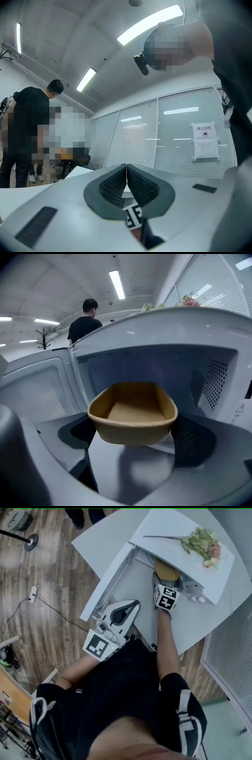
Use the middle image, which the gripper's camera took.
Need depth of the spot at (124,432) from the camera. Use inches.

2.8 inches.

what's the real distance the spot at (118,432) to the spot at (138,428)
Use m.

0.024 metres.

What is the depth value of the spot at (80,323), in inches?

33.0 inches.

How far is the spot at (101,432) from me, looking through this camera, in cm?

7.8 centimetres.

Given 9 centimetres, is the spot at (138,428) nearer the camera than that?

Yes.

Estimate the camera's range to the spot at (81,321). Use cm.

83.6 centimetres.

